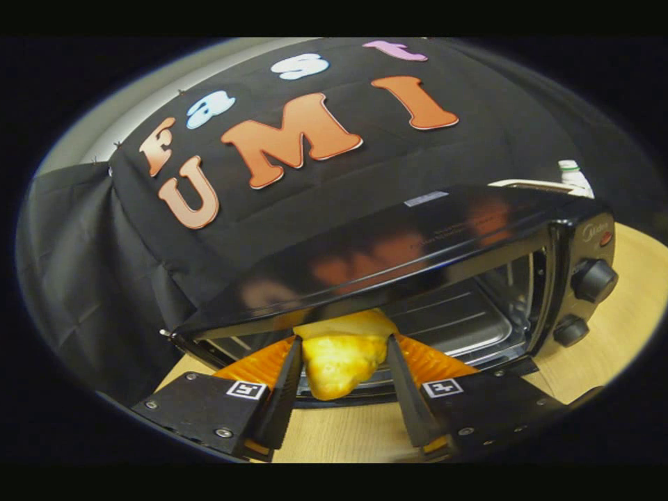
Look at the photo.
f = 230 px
Along the camera's viewing axis, point (242,168) is 65 centimetres out.
The z-distance from the camera to point (290,220) is 71 centimetres.
The distance from the camera to point (204,354) is 18 centimetres.
